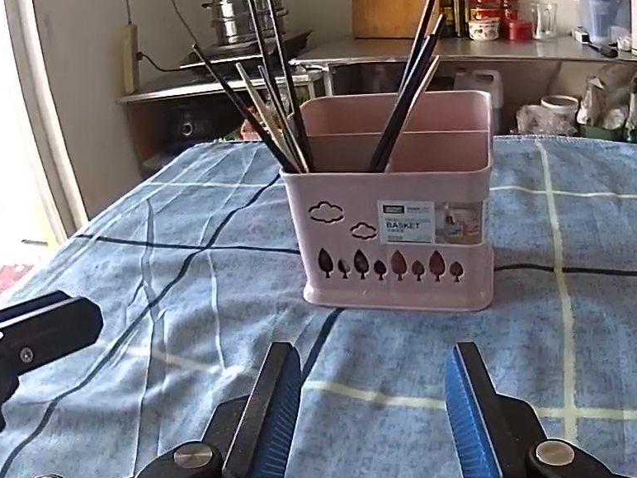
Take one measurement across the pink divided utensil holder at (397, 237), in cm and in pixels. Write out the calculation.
Physical span ≈ 13.8 cm
Edge pixels: (289, 205), (486, 200)
Span in pixels = √((486 - 289)² + (205 - 200)²) = 197 px
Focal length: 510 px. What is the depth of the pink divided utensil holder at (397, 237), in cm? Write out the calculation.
Distance from the camera = focal length × physical span / span in pixels = 510 × 13.8 / 197 = 35.7 cm
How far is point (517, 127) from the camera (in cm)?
161.2
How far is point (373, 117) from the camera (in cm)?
40.8
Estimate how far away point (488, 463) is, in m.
0.081
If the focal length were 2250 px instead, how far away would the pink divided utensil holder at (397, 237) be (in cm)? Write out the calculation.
Distance from the camera = focal length × physical span / span in pixels = 2250 × 13.8 / 197 = 157.6 cm
